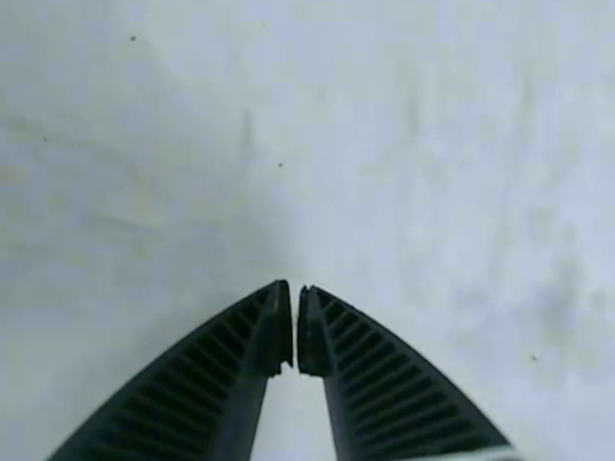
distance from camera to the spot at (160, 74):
5.1 inches
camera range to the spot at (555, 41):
5.1 inches
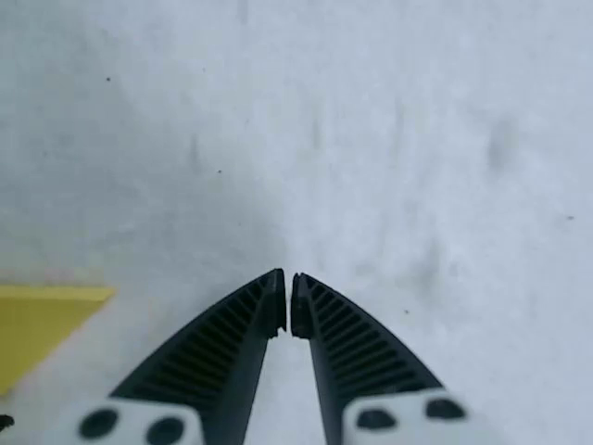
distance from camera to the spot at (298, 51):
4.9 inches
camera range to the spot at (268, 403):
5.5 inches
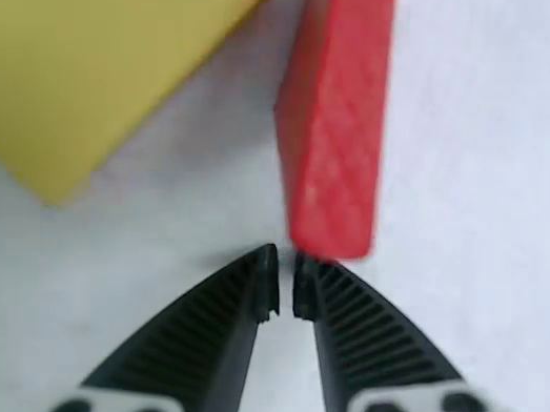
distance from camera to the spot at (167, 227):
4.6 inches
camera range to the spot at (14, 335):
5.1 inches
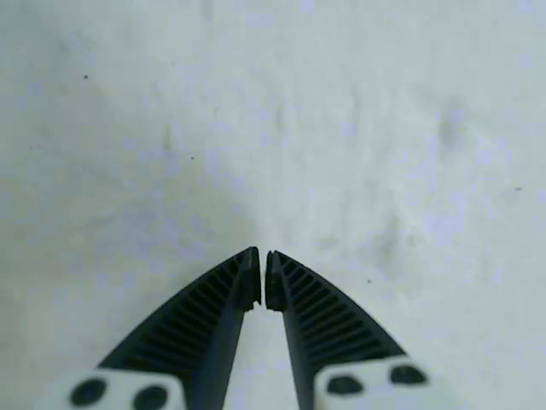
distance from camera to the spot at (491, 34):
5.2 inches
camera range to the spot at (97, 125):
4.9 inches
